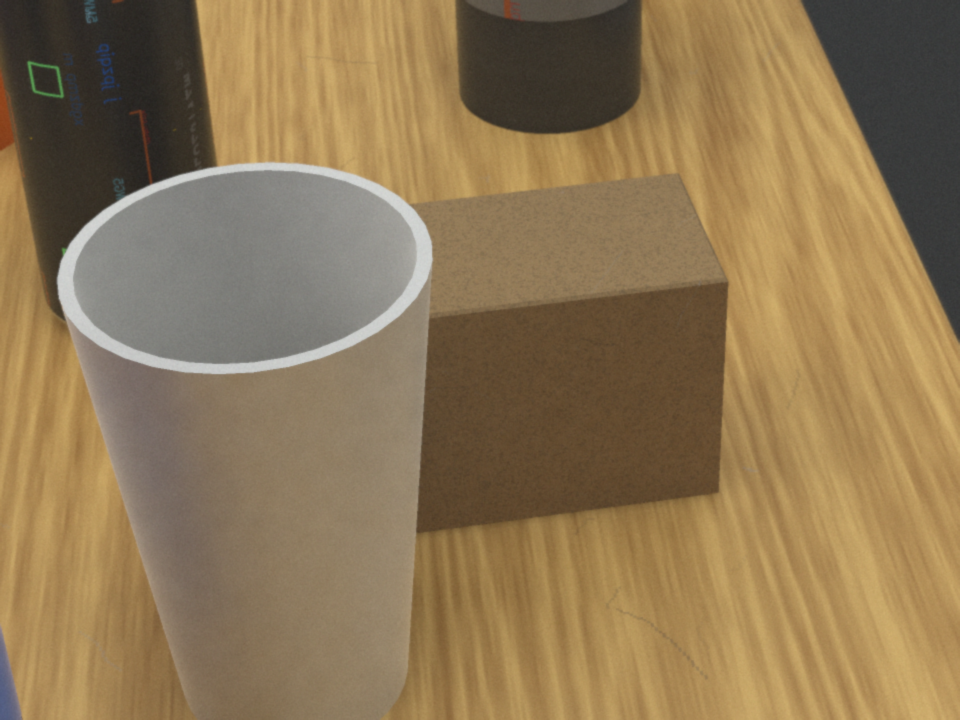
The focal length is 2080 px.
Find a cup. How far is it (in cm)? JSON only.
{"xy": [267, 448], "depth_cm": 39.2}
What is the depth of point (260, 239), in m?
0.443
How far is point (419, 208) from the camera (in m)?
0.508
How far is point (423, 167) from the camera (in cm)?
64.8
